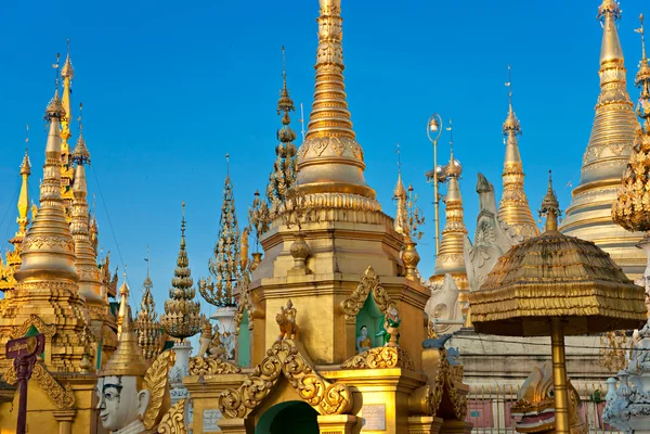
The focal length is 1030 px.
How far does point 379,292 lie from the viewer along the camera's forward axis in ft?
44.1

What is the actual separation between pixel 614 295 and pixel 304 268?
5086 millimetres

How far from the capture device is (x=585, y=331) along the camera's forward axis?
11680 millimetres

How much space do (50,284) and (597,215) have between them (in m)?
13.7

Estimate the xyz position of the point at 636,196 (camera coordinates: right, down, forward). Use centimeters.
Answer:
(390, -25, 1285)

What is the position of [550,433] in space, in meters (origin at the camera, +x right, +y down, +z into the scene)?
(2.42, 2.32, 11.01)

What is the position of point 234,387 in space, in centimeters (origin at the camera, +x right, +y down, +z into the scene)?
(-118, 222, 1333)

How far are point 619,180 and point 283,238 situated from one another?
47.1 feet

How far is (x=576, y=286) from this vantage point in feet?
31.4

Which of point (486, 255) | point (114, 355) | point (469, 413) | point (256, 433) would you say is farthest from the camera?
point (486, 255)

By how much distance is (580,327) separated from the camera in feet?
37.2

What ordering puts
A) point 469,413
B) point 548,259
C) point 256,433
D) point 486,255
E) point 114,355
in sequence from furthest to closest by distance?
point 486,255, point 469,413, point 114,355, point 256,433, point 548,259

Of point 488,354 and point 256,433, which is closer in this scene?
point 256,433

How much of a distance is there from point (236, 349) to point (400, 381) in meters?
3.57

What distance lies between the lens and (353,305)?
43.9ft

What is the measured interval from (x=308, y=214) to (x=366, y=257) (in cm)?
106

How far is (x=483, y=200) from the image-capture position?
92.3ft

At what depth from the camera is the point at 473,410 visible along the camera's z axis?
1819 centimetres

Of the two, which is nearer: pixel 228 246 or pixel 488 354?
pixel 488 354

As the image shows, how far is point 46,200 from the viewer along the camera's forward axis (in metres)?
25.0

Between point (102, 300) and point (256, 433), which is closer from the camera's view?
point (256, 433)

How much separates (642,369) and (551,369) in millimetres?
1378

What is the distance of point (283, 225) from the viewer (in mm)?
14727
